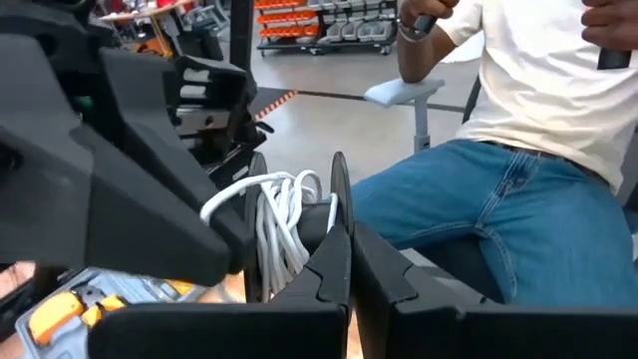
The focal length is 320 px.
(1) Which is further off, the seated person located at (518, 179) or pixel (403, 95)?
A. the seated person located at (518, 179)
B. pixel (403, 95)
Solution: B
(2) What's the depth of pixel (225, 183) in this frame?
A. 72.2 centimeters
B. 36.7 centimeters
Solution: A
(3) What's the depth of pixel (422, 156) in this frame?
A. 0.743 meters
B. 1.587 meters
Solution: A
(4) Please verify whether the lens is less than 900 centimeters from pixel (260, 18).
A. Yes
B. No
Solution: A
